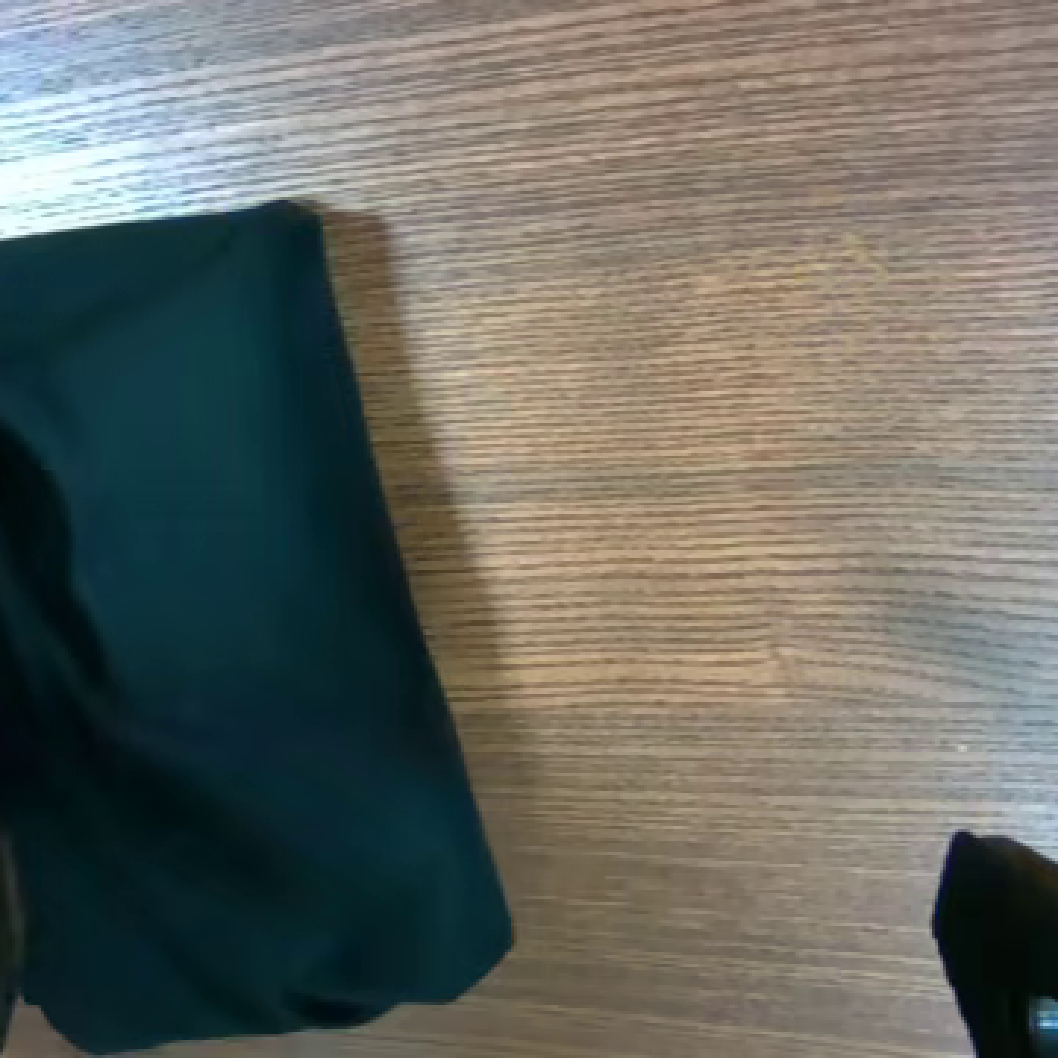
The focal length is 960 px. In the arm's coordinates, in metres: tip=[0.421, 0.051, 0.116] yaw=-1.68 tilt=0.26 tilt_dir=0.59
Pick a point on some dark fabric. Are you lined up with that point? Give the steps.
Dark fabric: at (4, 586)
Where the gripper would land: (597, 555)
Offset right in the image ~ -0.150 m
Offset up in the image ~ -0.016 m
Image right, in the arm's axes = (cos(yaw), sin(yaw)) = (cos(-1.68), sin(-1.68)) = (-0.109, -0.994)
Image up, in the arm's axes = (-sin(yaw), cos(yaw)) = (0.994, -0.109)
Move = offset right * image right + offset up * image up = -0.150 * (-0.109, -0.994) + (-0.016) * (0.994, -0.109) = (0.000, 0.151) m
Goal = tip + move = (0.421, 0.051) + (0.000, 0.151) = (0.421, 0.202) m
Length of the move = sqrt(0.000**2 + 0.151**2) = 0.151 m
Lined up (within 0.02 m)? 0.151 >= 0.02, so no
